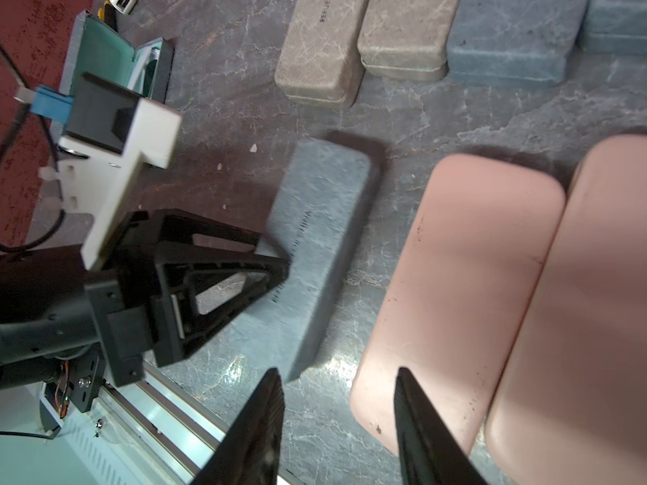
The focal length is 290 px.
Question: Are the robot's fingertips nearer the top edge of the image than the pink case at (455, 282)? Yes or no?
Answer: No

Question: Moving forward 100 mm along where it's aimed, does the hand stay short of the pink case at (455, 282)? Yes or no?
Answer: No

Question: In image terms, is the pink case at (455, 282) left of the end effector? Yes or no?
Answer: No

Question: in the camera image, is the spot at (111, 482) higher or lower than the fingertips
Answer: Lower

